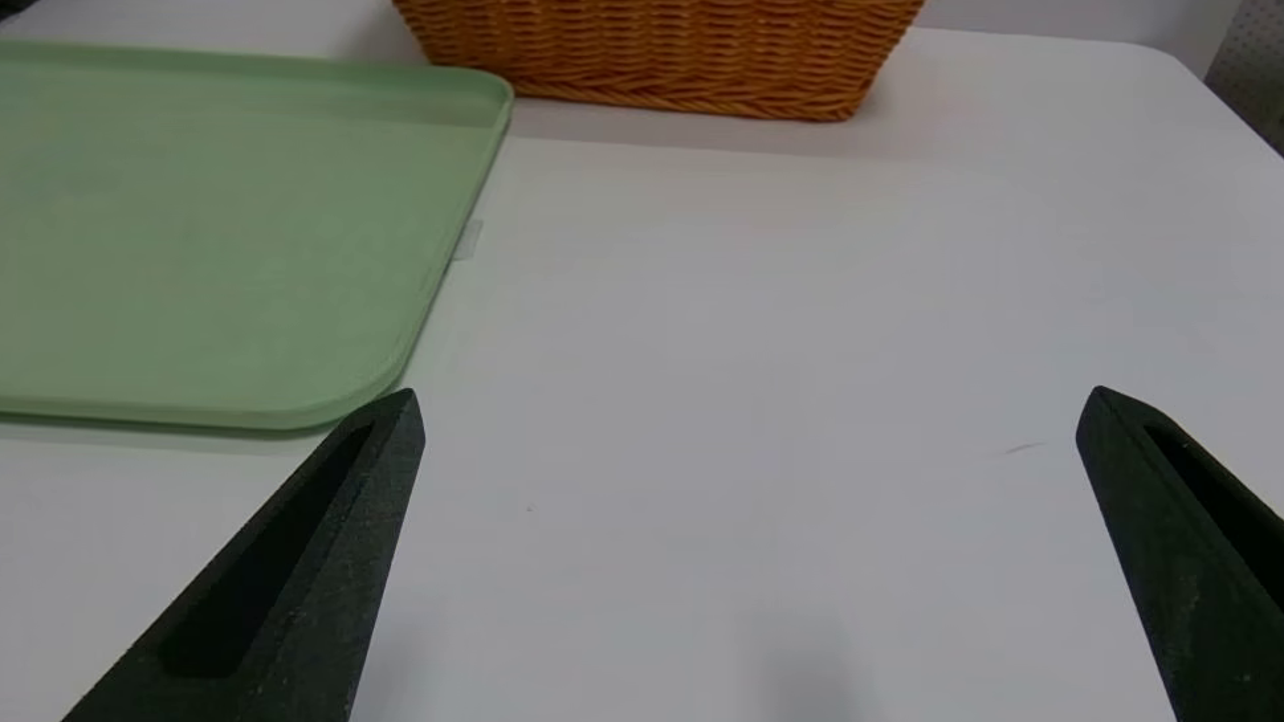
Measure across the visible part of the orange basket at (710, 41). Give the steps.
True span ≈ 23.4 cm
Edge pixels: (420, 45), (893, 45)
Apparent span = 893 − 420 = 473 px
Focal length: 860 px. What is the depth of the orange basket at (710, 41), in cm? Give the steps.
Distance = focal length × true span ÷ apparent span = 860 × 23.4 ÷ 473 = 42.5 cm
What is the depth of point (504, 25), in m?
0.41
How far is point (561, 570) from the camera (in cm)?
22.7
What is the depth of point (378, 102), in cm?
42.1
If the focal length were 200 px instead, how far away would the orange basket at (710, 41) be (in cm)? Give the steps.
Distance = focal length × true span ÷ apparent span = 200 × 23.4 ÷ 473 = 9.9 cm
